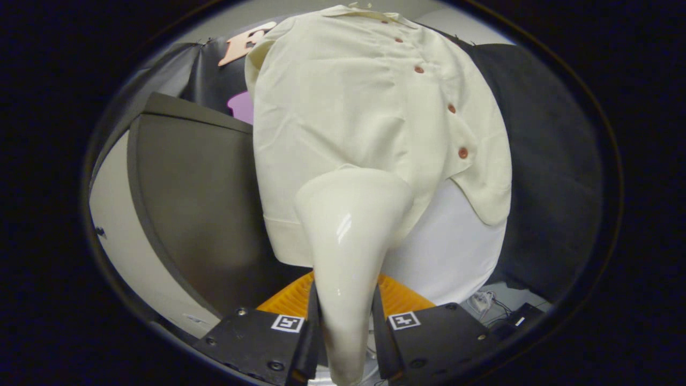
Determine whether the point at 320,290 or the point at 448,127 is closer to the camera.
The point at 320,290 is closer to the camera.

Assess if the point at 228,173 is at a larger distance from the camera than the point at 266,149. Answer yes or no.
no

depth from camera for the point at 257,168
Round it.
About 7 inches from the camera.

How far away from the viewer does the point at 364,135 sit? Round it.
7 inches.

